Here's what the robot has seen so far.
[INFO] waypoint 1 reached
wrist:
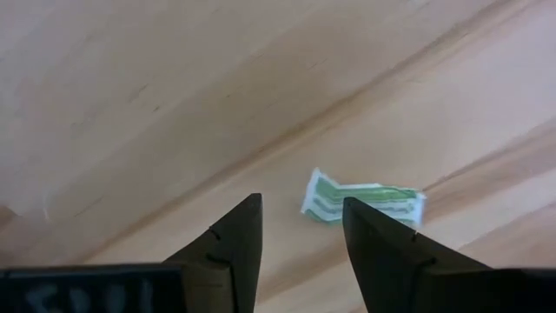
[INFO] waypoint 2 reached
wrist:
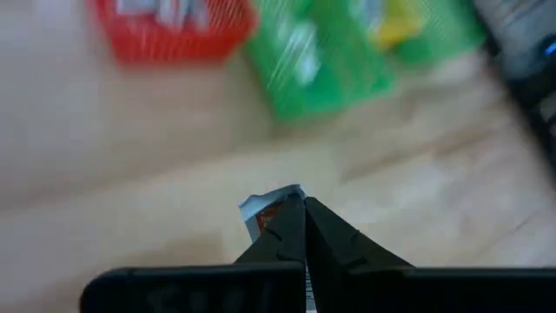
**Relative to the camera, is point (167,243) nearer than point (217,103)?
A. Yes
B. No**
A. Yes

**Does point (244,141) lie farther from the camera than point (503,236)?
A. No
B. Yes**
A. No

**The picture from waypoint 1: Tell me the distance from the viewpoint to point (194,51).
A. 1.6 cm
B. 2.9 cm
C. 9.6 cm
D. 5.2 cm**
C. 9.6 cm

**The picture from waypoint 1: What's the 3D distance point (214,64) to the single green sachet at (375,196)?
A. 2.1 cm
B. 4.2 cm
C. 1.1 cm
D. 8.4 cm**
D. 8.4 cm

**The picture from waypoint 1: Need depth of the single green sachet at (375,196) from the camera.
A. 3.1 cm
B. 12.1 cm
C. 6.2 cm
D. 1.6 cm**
B. 12.1 cm

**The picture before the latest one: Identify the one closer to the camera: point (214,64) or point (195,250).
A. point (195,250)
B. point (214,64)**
A. point (195,250)

